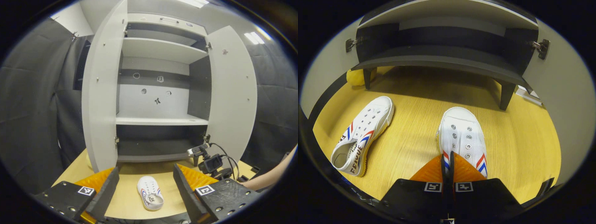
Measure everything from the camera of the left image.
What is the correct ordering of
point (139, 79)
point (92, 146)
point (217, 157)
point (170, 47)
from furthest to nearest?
1. point (139, 79)
2. point (170, 47)
3. point (217, 157)
4. point (92, 146)

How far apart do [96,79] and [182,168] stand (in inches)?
9.01

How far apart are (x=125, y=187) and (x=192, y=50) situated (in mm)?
891

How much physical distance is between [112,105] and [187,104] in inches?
23.05

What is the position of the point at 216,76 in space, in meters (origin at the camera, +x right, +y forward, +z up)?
(0.353, 0.428, 0.210)

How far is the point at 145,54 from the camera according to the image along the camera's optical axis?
612 mm

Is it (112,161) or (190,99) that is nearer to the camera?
(112,161)

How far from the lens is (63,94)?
57.5 centimetres

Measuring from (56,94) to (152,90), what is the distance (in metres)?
0.738

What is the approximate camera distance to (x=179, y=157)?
471 mm

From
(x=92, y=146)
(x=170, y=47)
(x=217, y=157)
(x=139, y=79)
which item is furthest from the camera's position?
(x=139, y=79)

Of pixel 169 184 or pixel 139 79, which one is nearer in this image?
pixel 169 184

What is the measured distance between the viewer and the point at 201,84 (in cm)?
57.6

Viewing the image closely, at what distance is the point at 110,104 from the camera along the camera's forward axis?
323 millimetres

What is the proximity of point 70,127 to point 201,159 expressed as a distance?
0.974m

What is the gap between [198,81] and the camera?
0.613m

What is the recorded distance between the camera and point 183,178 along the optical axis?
0.098 meters

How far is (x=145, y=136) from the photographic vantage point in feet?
2.329

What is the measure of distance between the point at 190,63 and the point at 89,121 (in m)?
0.801

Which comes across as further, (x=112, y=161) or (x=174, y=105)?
(x=174, y=105)

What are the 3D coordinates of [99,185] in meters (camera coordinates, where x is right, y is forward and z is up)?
(-0.054, 0.081, -0.094)

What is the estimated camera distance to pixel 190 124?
483mm

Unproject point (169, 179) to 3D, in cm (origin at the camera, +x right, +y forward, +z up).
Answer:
(11.1, 43.5, -39.7)
